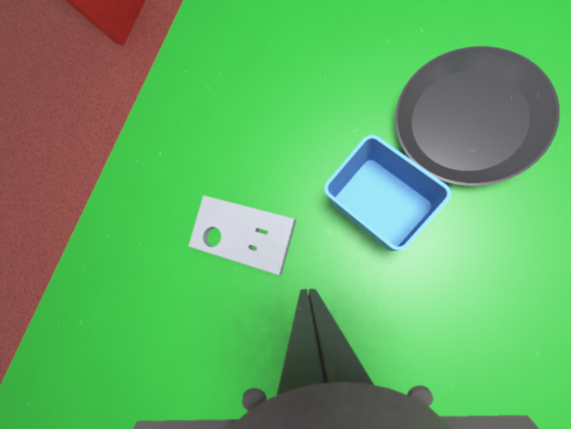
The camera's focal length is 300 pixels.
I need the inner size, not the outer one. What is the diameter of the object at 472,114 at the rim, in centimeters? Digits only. 13.5
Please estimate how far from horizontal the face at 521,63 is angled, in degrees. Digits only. 39
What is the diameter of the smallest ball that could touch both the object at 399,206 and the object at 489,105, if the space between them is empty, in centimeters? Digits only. 1.4
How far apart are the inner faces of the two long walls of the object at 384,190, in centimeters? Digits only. 6.1
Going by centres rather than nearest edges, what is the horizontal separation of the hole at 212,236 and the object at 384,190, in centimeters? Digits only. 18.9
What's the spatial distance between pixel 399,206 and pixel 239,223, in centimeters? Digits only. 17.1
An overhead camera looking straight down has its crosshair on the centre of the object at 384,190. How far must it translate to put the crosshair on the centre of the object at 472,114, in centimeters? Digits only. 11.7
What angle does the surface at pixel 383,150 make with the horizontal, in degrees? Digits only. 90
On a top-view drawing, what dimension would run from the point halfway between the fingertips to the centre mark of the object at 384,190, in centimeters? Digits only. 8.4
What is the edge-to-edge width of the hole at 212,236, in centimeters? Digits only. 2.3
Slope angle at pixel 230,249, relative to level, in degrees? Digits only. 0
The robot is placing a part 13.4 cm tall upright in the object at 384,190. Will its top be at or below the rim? No.
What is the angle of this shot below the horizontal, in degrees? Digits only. 73
